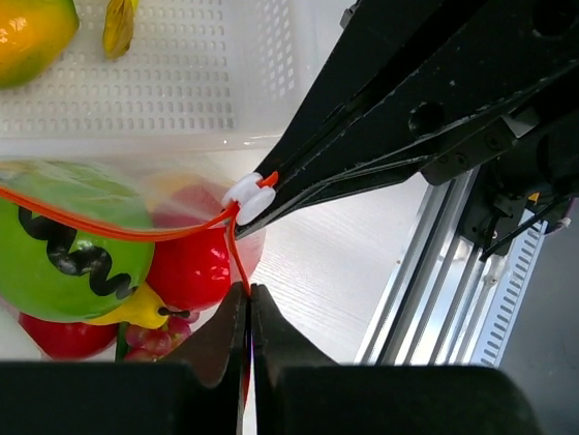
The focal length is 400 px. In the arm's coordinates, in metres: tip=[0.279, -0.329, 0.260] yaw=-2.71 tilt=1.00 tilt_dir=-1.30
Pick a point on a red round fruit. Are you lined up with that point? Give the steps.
Red round fruit: at (194, 269)
Where the gripper would land, going straight down: (213, 292)
Gap right in the picture: about -0.012 m
Gap up in the picture: about 0.013 m
Picture right, in the arm's axes = (cos(yaw), sin(yaw)) = (cos(-2.71), sin(-2.71)) = (-0.908, -0.418)
Picture up, in the arm's axes = (-sin(yaw), cos(yaw)) = (0.418, -0.908)
Move = gap right * picture right + gap up * picture up = -0.012 * (-0.908, -0.418) + 0.013 * (0.418, -0.908) = (0.016, -0.007) m
Target = tip + move = (0.279, -0.329) + (0.016, -0.007) = (0.295, -0.336) m
Distance to move = sqrt(0.016^2 + (-0.007)^2) = 0.017 m
Lined up (within 0.02 m)? 0.017 < 0.02, so yes
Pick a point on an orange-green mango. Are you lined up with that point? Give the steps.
Orange-green mango: at (7, 36)
Where the gripper would land, going straight down: (213, 292)
Gap right in the picture: about -0.149 m
Gap up in the picture: about 0.186 m
Picture right, in the arm's axes = (cos(yaw), sin(yaw)) = (cos(-2.71), sin(-2.71)) = (-0.908, -0.418)
Picture up, in the arm's axes = (-sin(yaw), cos(yaw)) = (0.418, -0.908)
Move = gap right * picture right + gap up * picture up = -0.149 * (-0.908, -0.418) + 0.186 * (0.418, -0.908) = (0.213, -0.107) m
Target = tip + move = (0.279, -0.329) + (0.213, -0.107) = (0.492, -0.436) m
Distance to move = sqrt(0.213^2 + (-0.107)^2) = 0.238 m
Lined up (within 0.02 m)? 0.238 >= 0.02, so no
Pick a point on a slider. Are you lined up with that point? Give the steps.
Slider: at (253, 197)
Where the gripper would land, going straight down: (213, 292)
Gap right in the picture: about -0.005 m, ignoring height (the point only appears right of the landing spot because of the viewpoint)
Gap up in the picture: about 0.031 m
Picture right, in the arm's axes = (cos(yaw), sin(yaw)) = (cos(-2.71), sin(-2.71)) = (-0.908, -0.418)
Picture up, in the arm's axes = (-sin(yaw), cos(yaw)) = (0.418, -0.908)
Move = gap right * picture right + gap up * picture up = -0.005 * (-0.908, -0.418) + 0.031 * (0.418, -0.908) = (0.017, -0.026) m
Target = tip + move = (0.279, -0.329) + (0.017, -0.026) = (0.296, -0.355) m
Distance to move = sqrt(0.017^2 + (-0.026)^2) = 0.031 m
Lined up (within 0.02 m)? 0.031 >= 0.02, so no
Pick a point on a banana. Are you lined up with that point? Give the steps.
Banana: at (119, 16)
Where the gripper would land, going straight down: (213, 292)
Gap right in the picture: about -0.072 m
Gap up in the picture: about 0.219 m
Picture right, in the arm's axes = (cos(yaw), sin(yaw)) = (cos(-2.71), sin(-2.71)) = (-0.908, -0.418)
Picture up, in the arm's axes = (-sin(yaw), cos(yaw)) = (0.418, -0.908)
Move = gap right * picture right + gap up * picture up = -0.072 * (-0.908, -0.418) + 0.219 * (0.418, -0.908) = (0.157, -0.169) m
Target = tip + move = (0.279, -0.329) + (0.157, -0.169) = (0.436, -0.498) m
Distance to move = sqrt(0.157^2 + (-0.169)^2) = 0.231 m
Lined up (within 0.02 m)? 0.231 >= 0.02, so no
